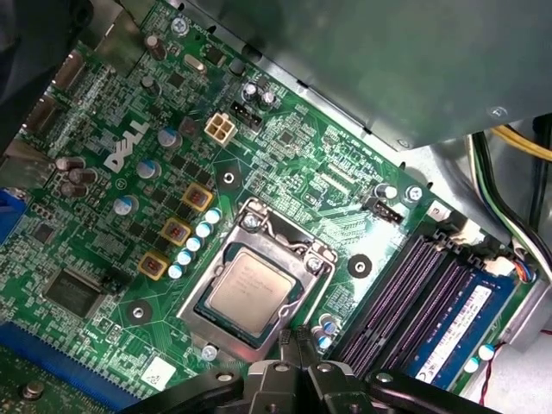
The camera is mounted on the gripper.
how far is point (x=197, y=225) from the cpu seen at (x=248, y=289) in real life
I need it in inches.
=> 1.5 inches or so.
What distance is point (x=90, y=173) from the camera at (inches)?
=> Close to 5.9 inches.
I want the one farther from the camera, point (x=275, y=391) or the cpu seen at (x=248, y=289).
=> The cpu seen at (x=248, y=289) is farther.
